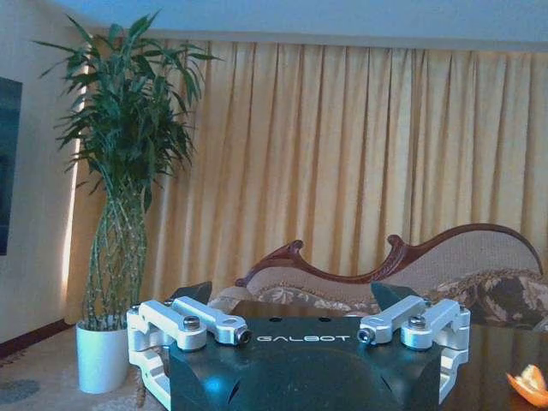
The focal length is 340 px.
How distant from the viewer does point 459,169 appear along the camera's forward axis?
8.017ft

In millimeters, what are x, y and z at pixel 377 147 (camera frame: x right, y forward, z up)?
(744, 2453, 456)

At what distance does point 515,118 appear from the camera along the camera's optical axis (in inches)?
95.42

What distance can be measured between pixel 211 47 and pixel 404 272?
2160 millimetres

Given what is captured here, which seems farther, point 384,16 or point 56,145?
point 56,145

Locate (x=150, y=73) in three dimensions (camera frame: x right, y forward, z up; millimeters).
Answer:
(-753, 2025, 828)

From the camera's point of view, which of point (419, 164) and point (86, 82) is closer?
point (86, 82)

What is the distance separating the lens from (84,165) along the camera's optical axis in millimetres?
2599

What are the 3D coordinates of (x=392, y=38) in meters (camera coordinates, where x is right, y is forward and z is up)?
(0.816, 2.323, 1.196)

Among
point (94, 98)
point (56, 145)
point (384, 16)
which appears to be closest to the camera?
point (94, 98)

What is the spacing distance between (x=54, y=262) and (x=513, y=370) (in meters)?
2.831

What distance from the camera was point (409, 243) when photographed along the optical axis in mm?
2445

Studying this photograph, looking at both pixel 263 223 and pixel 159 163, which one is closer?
pixel 159 163

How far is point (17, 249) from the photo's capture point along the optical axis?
2.180 meters

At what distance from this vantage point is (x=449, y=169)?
8.090 feet

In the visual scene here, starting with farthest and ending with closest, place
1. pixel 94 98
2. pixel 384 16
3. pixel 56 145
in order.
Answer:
pixel 56 145 → pixel 384 16 → pixel 94 98

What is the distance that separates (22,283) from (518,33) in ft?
11.778

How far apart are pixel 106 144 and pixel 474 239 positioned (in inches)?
82.20

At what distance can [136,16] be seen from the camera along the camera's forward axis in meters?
2.222

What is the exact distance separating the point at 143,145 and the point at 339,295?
4.495 ft

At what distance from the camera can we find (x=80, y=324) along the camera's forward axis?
6.045ft

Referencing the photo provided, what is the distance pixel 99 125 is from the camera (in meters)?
1.802

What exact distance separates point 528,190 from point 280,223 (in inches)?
70.69
